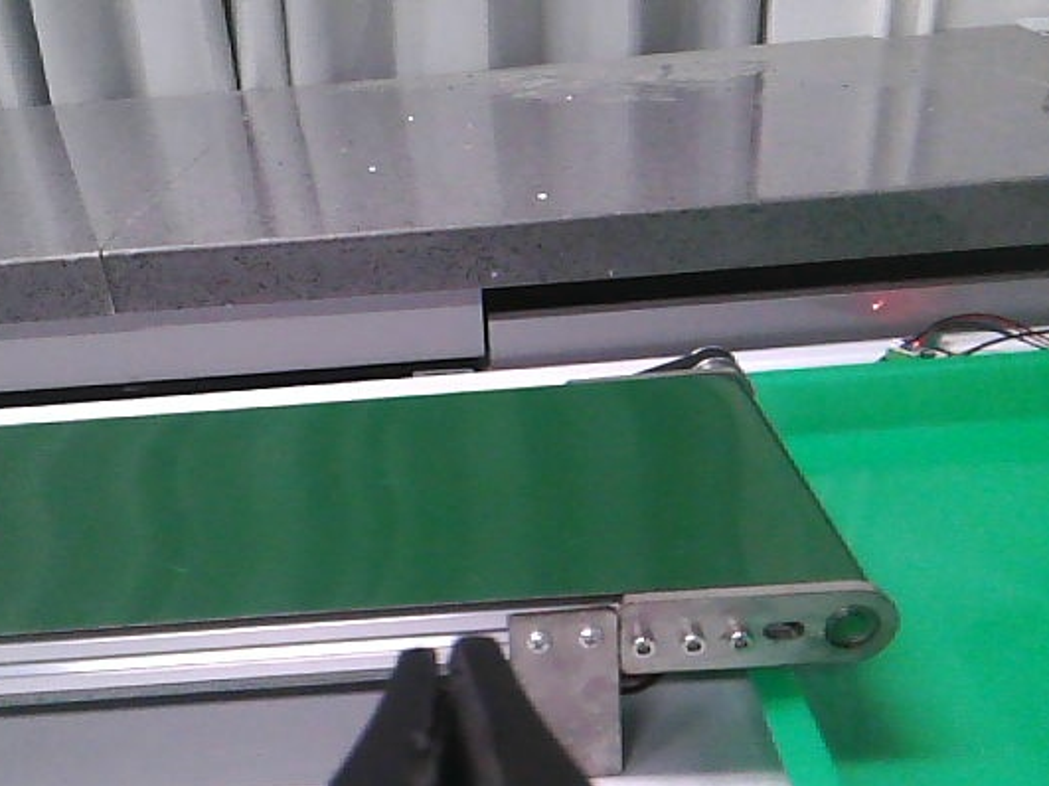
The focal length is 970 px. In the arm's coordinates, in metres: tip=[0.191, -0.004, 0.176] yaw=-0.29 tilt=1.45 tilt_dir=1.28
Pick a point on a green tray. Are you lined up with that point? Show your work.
Green tray: at (921, 595)
Where the gripper would land if lowered vertically: below the picture
Offset right in the picture ≈ 0.175 m
Offset up in the picture ≈ 0.228 m
Picture right, in the arm's axes = (cos(yaw), sin(yaw)) = (cos(-0.29), sin(-0.29)) = (0.958, -0.286)
Picture up, in the arm's axes = (-sin(yaw), cos(yaw)) = (0.286, 0.958)
Move = offset right × picture right + offset up × picture up = 0.175 × (0.958, -0.286) + 0.228 × (0.286, 0.958) = (0.233, 0.168) m
New position = tip + move = (0.191, -0.004) + (0.233, 0.168) = (0.424, 0.164) m
Distance to move = √(0.233² + 0.168²) = 0.287 m
Lined up (within 0.02 m)? 0.287 ≥ 0.02, so no
